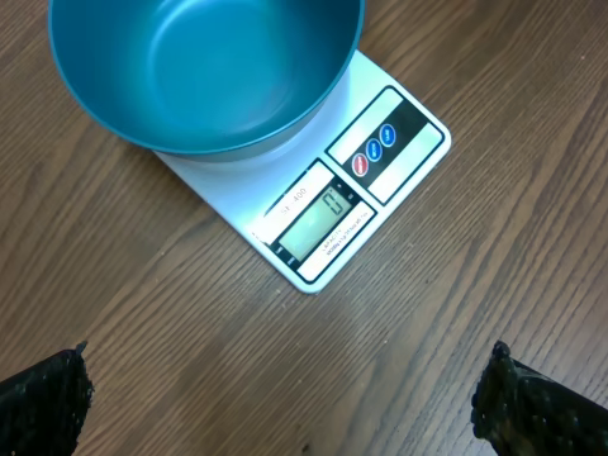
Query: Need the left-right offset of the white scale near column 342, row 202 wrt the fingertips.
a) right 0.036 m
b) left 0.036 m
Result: a
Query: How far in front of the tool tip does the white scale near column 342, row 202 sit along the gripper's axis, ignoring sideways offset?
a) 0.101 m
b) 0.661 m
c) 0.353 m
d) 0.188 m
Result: d
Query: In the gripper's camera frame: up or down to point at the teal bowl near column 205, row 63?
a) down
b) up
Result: b
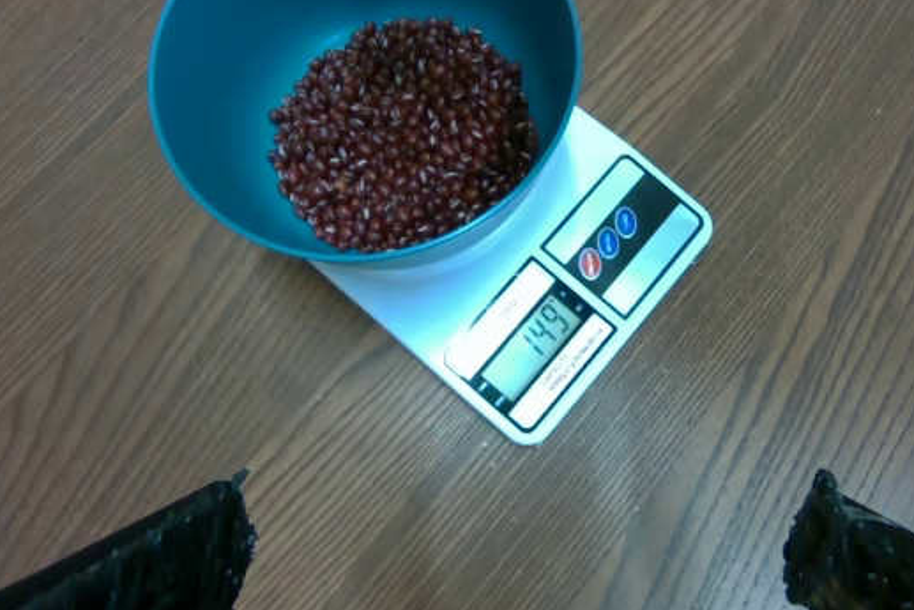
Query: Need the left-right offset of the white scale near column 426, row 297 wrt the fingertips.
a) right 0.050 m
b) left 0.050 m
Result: b
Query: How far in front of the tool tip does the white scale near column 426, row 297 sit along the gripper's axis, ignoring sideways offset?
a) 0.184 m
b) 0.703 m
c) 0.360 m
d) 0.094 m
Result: a
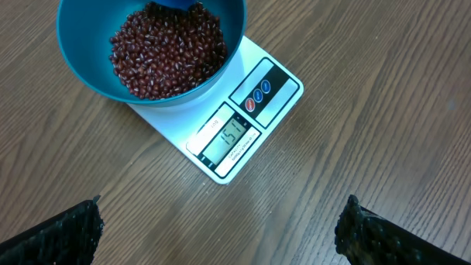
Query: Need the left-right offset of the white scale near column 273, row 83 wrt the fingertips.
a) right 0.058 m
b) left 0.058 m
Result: a
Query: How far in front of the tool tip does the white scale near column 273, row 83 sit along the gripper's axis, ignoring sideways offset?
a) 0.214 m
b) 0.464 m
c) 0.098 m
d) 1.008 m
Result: a
